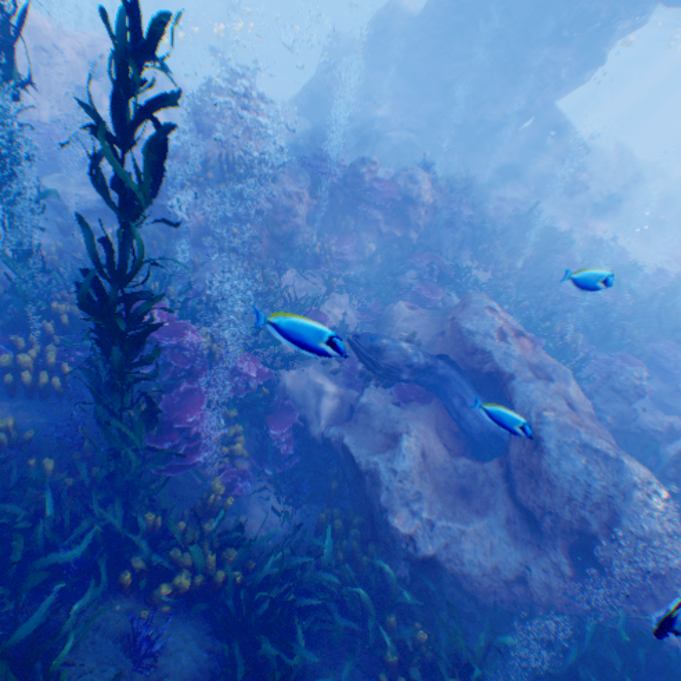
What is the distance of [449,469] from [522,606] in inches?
84.7

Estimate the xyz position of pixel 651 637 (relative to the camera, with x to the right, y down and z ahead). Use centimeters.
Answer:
(405, 389, 642)

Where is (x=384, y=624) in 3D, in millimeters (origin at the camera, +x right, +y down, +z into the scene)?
(546, 3777, 6165)

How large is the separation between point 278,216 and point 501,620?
1007cm

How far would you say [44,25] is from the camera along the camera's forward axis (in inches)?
550

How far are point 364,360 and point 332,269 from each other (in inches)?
205

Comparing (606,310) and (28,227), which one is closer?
(28,227)

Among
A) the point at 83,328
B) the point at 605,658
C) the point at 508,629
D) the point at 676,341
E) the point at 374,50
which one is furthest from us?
the point at 374,50

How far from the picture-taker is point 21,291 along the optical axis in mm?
6760

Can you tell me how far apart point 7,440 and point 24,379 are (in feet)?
3.33

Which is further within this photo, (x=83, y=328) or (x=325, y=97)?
(x=325, y=97)

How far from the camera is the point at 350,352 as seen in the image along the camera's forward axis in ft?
35.8

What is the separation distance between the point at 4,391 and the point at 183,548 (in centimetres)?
420

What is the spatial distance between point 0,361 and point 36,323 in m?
1.01

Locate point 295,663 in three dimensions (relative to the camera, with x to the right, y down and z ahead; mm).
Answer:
(-546, 3711, 5253)

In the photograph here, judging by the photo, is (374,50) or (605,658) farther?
(374,50)

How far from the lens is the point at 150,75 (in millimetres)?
15904

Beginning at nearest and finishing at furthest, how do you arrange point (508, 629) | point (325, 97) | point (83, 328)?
1. point (508, 629)
2. point (83, 328)
3. point (325, 97)

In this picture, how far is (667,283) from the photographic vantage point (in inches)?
752

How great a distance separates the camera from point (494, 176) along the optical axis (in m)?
23.7

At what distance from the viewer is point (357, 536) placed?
24.0ft

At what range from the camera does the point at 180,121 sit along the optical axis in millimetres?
17500

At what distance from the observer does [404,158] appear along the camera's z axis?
2137cm
